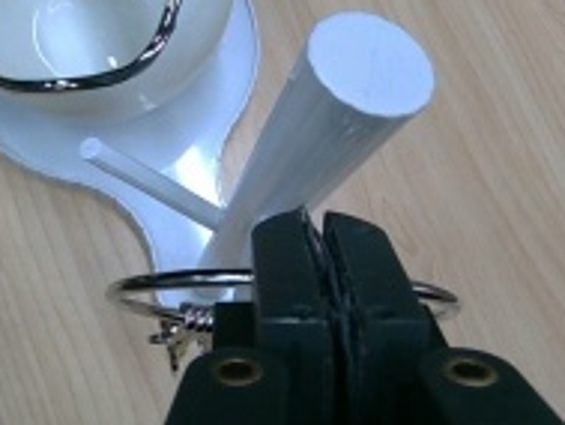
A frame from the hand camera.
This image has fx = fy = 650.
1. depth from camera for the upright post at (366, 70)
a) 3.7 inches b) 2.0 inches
a) 3.7 inches
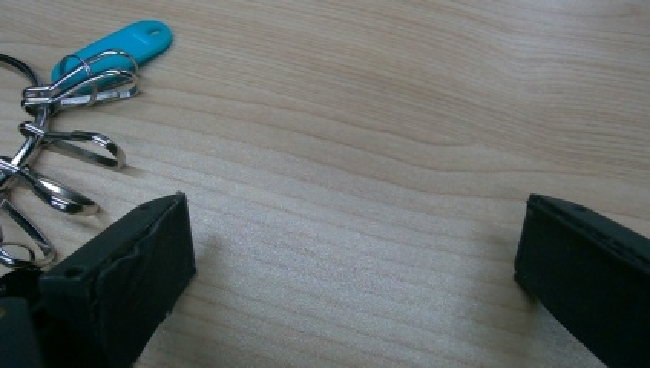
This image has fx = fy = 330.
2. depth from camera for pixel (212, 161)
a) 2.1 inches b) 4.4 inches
b) 4.4 inches
